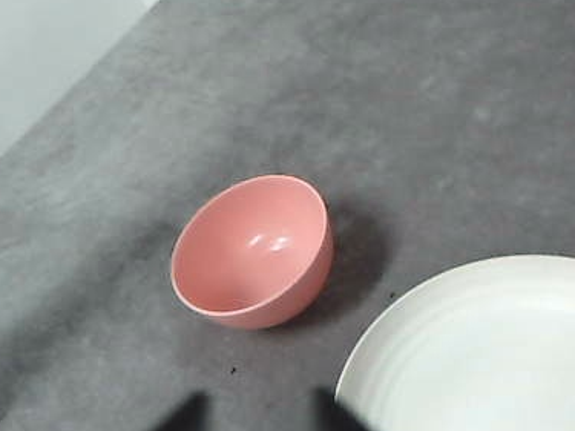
point (x=287, y=338) depth:
47.9 centimeters
estimated 3D distance, point (x=8, y=361) to point (x=290, y=427):
28.5 centimeters
more remote of point (x=290, y=427) and point (x=66, y=154):
point (x=66, y=154)
point (x=460, y=85) distance from viewpoint:
56.7 centimeters
depth at point (x=299, y=256):
51.0 centimeters
